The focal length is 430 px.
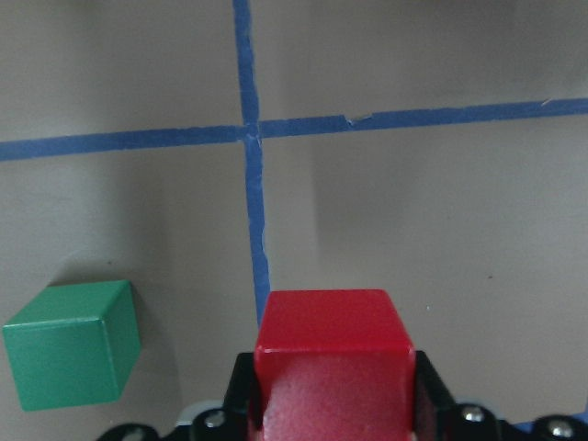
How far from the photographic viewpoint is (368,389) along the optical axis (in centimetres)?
13.6

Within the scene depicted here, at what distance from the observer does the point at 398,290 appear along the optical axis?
0.924ft

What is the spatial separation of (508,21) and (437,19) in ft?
0.142

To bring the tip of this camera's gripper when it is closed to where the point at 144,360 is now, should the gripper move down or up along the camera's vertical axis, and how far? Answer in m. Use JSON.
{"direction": "down", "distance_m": 0.031}

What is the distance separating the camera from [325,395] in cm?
13.6

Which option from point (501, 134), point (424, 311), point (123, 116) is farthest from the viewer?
point (424, 311)

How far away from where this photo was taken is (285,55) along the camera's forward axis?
0.236m

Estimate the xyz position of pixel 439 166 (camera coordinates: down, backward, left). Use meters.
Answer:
(-0.034, -0.263, -0.088)

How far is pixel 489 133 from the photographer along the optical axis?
0.262 m

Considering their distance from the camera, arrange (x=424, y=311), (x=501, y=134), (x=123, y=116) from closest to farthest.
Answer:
(x=123, y=116), (x=501, y=134), (x=424, y=311)

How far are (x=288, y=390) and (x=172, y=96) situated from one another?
0.173m

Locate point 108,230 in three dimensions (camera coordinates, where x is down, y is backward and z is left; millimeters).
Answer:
(5, -247, 109)

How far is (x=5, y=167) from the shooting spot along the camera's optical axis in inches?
9.13

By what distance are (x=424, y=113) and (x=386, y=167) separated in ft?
0.126

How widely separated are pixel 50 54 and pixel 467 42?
0.229 meters

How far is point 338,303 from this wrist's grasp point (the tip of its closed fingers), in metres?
0.027

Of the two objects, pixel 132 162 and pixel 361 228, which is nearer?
pixel 132 162

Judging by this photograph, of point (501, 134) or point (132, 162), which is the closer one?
point (132, 162)

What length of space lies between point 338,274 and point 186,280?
0.095 meters

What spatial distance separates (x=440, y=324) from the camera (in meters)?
0.292

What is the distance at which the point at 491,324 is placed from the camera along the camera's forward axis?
0.977 feet

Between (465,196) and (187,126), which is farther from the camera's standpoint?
(465,196)

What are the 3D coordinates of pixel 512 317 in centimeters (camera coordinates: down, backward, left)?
(6.7, -29.8, -15.1)

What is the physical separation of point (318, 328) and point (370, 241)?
0.132 metres

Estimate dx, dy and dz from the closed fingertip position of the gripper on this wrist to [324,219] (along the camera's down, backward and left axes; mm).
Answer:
(-59, -102, -5)

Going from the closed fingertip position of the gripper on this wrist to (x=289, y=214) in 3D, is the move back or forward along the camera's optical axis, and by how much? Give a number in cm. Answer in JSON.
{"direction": "forward", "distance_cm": 9.9}

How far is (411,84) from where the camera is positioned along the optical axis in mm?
249
